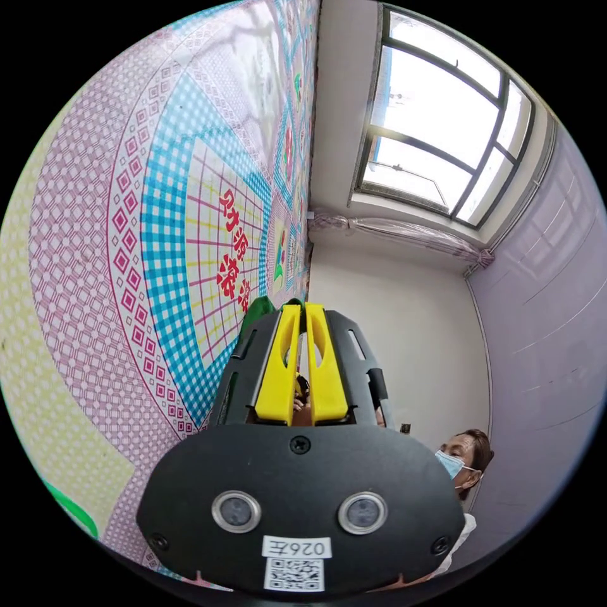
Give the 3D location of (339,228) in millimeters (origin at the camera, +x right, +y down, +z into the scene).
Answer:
(377, -900, 1880)

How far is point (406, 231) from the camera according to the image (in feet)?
5.604

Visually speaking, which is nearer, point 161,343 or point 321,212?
point 161,343

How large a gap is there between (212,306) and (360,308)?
1.850m

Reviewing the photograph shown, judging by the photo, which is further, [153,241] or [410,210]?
[410,210]

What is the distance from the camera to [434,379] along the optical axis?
5.026ft

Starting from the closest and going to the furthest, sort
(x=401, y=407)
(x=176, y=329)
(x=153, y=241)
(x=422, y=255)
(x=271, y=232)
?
(x=153, y=241), (x=176, y=329), (x=271, y=232), (x=401, y=407), (x=422, y=255)

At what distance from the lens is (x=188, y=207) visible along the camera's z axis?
0.381ft

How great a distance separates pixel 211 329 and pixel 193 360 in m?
0.045

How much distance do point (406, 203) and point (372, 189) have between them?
46.4 centimetres

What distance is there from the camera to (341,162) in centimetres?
132.3

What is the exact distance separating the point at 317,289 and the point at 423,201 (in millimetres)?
1732

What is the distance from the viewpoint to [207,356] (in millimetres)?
176

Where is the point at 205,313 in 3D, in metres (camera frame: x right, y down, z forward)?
(-0.105, 0.005, 0.170)

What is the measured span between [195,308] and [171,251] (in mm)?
61

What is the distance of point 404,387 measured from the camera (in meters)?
1.523

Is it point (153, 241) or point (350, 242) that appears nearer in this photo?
point (153, 241)

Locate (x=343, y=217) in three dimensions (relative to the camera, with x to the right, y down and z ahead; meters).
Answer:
(0.414, -1.005, 1.813)

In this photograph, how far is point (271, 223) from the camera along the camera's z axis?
38.5 cm

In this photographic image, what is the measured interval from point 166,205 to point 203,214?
51mm

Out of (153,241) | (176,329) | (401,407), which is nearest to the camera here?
(153,241)

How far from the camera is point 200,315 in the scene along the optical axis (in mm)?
160

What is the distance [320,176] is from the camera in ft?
4.863
